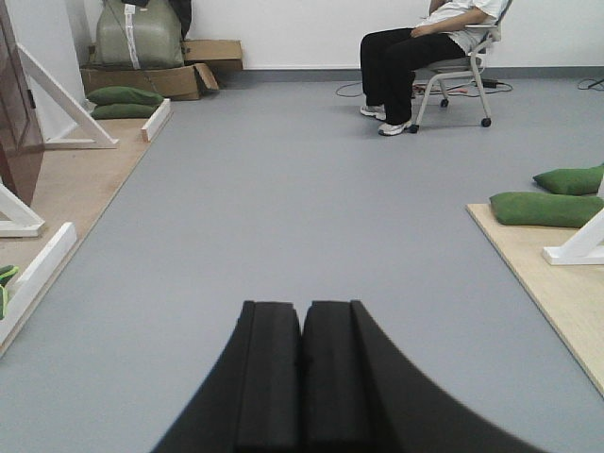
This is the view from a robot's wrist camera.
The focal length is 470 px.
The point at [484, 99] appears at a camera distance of 294.3 centimetres.
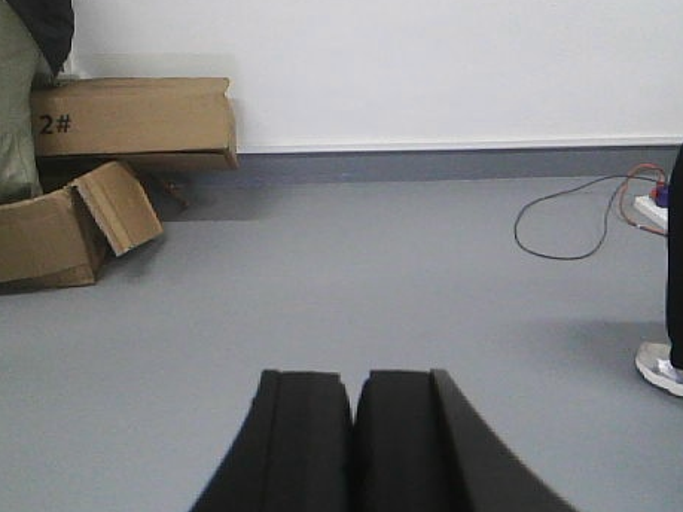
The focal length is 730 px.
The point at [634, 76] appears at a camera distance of 212.3 centimetres.
